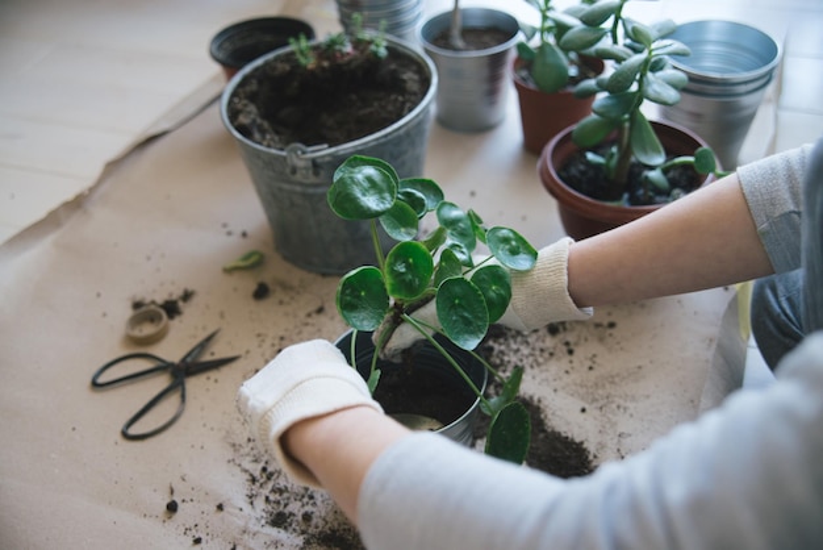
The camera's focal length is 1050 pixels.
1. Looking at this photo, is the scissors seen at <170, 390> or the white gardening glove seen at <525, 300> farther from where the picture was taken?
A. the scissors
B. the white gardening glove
A
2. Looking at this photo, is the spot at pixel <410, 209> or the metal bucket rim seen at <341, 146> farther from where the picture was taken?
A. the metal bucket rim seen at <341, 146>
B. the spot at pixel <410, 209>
A
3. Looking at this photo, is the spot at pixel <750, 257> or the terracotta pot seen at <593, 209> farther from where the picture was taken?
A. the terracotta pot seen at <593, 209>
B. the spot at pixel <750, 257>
A
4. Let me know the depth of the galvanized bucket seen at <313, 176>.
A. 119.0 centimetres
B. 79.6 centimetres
A
